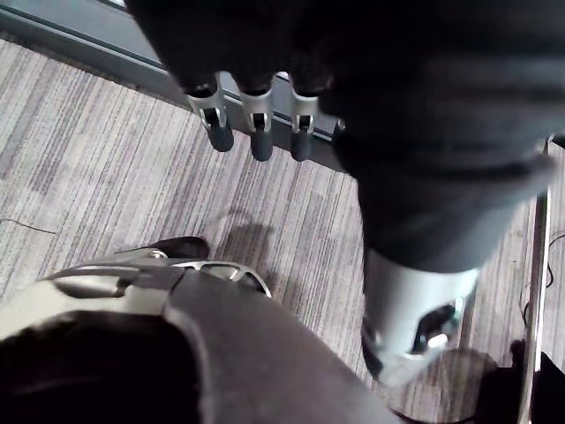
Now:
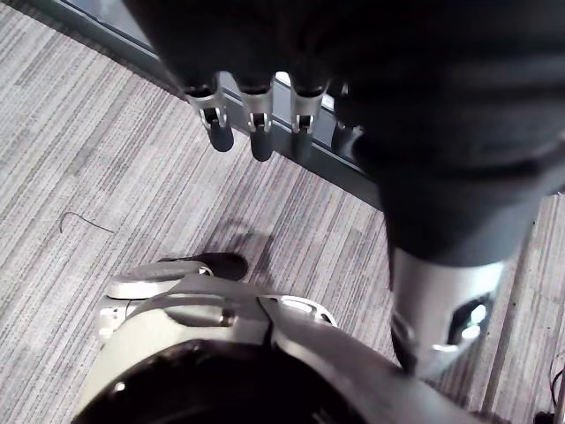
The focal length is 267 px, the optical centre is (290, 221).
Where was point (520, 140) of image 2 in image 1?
on the gripper
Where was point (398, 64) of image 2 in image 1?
on the gripper
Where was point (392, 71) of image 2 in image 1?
on the gripper
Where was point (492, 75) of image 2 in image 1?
on the gripper
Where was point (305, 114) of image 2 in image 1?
on the gripper
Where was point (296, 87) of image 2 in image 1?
on the gripper
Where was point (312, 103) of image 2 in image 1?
on the gripper
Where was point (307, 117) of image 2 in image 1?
on the gripper
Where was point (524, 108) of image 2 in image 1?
on the gripper
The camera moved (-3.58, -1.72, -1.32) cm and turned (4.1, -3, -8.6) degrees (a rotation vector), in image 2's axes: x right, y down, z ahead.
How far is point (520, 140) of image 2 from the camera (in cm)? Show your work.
Match in image 1: it moves with the camera, so can't triangulate
Depth by eye ≈ 4.8 cm
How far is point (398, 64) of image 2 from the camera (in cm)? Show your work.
Match in image 1: it moves with the camera, so can't triangulate
Depth by eye ≈ 4.9 cm
